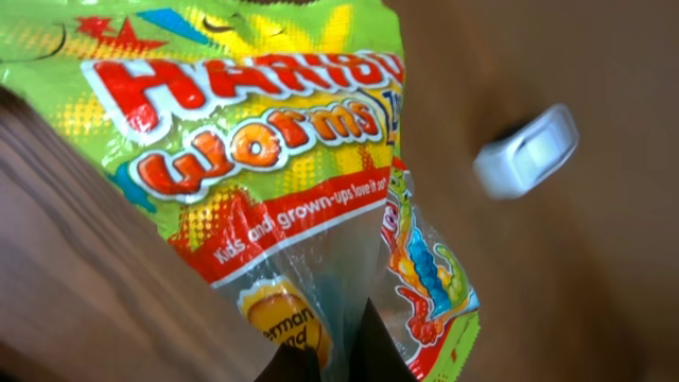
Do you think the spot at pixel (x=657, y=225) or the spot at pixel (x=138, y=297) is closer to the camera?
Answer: The spot at pixel (x=138, y=297).
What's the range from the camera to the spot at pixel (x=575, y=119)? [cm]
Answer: 57.0 cm.
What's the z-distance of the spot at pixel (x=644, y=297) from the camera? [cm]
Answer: 73.3 cm.
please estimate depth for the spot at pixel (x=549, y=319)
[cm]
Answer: 67.8 cm.
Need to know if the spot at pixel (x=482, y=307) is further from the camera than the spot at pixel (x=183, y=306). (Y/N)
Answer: Y.
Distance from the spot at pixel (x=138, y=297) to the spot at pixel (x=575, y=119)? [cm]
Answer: 68.2 cm.
